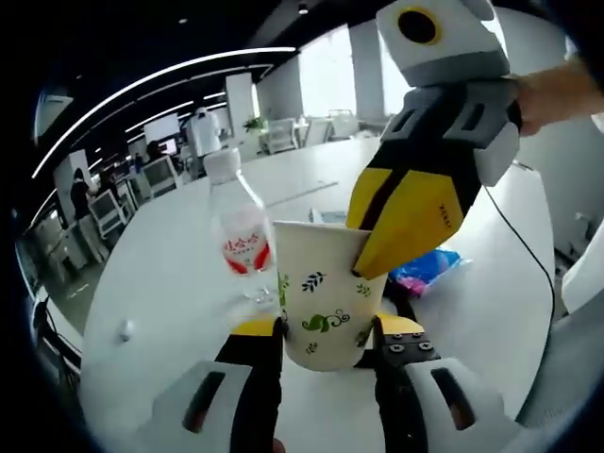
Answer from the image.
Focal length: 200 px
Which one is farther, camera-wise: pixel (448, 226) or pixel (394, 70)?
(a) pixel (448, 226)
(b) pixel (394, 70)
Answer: (b) pixel (394, 70)
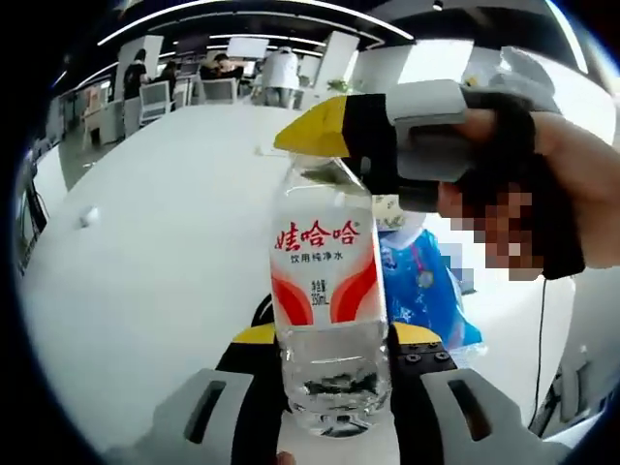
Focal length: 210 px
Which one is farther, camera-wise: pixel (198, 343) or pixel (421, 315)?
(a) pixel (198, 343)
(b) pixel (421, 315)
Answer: (b) pixel (421, 315)
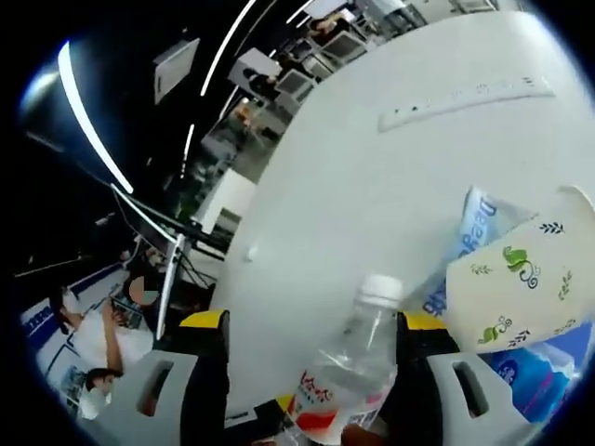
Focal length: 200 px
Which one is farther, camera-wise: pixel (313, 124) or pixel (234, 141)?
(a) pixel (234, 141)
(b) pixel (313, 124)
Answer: (a) pixel (234, 141)
